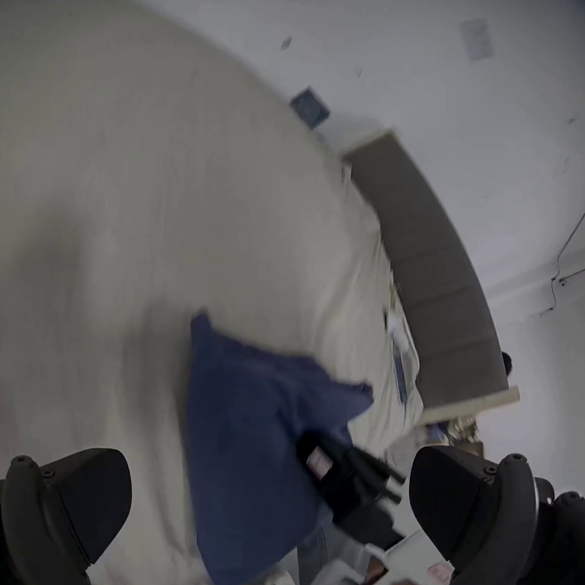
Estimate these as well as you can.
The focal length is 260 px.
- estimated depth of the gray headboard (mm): 661
